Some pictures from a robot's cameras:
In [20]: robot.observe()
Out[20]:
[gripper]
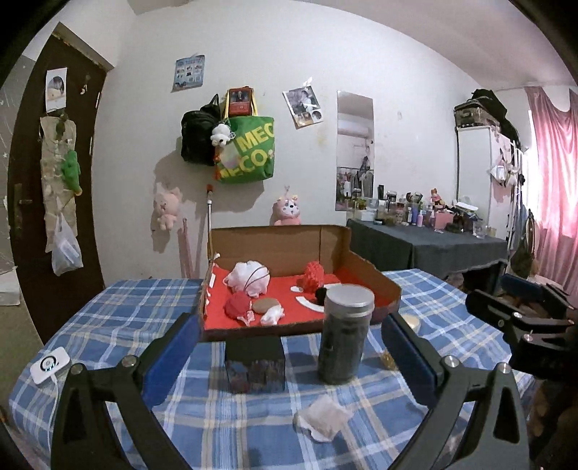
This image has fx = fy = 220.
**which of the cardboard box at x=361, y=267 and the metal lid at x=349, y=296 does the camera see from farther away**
the cardboard box

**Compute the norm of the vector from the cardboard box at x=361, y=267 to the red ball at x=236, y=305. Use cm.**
30.3 cm

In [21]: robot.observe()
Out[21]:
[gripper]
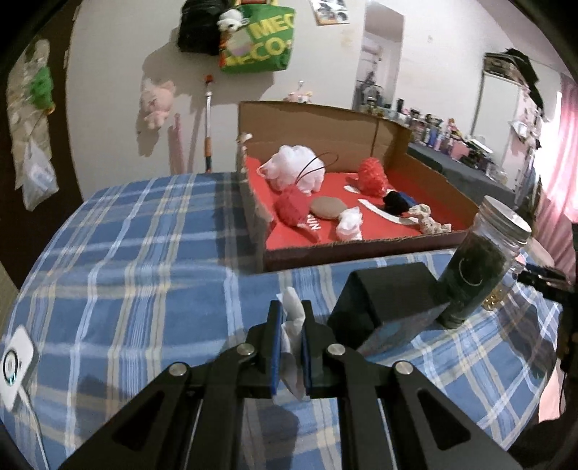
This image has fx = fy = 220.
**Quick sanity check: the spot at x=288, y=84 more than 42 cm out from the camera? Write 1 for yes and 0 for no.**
1

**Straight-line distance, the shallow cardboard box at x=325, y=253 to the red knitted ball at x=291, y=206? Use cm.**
8.1 cm

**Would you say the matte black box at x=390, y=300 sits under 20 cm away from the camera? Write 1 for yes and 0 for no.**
1

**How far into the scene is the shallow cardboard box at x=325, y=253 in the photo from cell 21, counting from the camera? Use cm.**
19.8 cm

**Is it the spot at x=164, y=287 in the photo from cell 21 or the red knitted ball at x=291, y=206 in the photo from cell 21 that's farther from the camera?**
the red knitted ball at x=291, y=206 in the photo from cell 21

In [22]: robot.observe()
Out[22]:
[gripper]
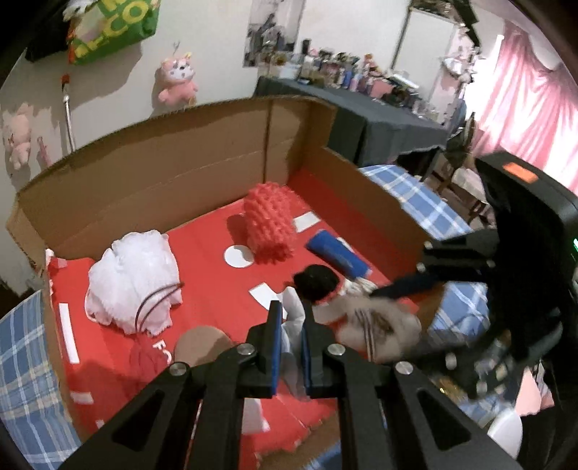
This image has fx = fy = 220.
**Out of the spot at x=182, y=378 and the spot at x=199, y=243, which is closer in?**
the spot at x=182, y=378

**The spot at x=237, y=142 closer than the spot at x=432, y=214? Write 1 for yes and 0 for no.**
1

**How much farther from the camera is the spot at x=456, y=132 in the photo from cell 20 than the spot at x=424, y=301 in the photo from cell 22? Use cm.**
124.3 cm

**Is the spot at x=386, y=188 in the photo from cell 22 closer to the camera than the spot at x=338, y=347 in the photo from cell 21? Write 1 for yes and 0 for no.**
0

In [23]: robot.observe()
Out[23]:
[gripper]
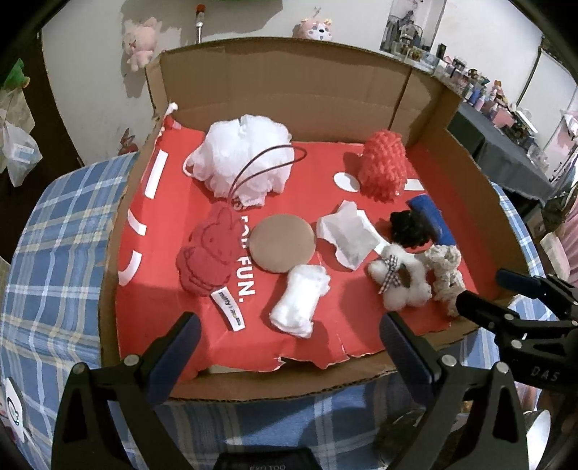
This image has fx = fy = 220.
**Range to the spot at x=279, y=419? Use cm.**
12.2 cm

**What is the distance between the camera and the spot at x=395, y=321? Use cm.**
9.2 cm

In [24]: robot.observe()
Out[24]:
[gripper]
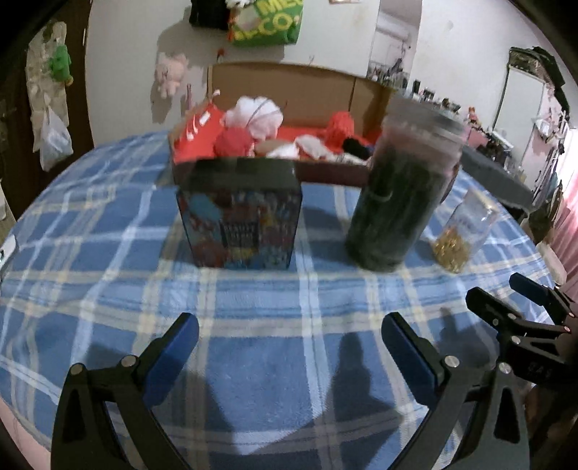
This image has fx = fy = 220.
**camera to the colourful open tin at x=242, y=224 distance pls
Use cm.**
12.5 cm

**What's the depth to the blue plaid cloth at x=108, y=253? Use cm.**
14.1 cm

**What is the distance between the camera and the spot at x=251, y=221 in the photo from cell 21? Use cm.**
20.3 cm

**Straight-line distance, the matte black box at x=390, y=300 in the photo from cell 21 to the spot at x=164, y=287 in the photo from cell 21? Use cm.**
18.3 cm

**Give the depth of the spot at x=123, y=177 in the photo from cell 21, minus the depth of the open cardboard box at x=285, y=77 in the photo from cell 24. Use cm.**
67.9 cm

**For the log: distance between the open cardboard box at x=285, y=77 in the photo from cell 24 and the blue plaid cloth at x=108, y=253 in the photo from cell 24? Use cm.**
40.6 cm

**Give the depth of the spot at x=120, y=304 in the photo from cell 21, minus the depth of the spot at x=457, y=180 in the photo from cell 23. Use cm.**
-6.2 cm

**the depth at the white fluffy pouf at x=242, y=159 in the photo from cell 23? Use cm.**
16.3 cm

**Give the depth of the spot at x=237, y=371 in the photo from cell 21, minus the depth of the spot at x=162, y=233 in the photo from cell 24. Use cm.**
-9.7 cm

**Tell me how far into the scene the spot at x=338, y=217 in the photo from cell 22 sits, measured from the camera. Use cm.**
28.8 cm

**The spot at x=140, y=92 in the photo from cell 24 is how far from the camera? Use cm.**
81.2 cm

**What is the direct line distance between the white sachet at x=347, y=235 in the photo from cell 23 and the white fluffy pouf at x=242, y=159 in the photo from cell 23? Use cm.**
10.5 cm

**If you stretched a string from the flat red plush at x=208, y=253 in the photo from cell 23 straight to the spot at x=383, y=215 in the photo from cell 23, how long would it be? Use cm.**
17.4 cm

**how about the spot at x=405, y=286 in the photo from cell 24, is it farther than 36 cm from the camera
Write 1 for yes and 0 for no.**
0

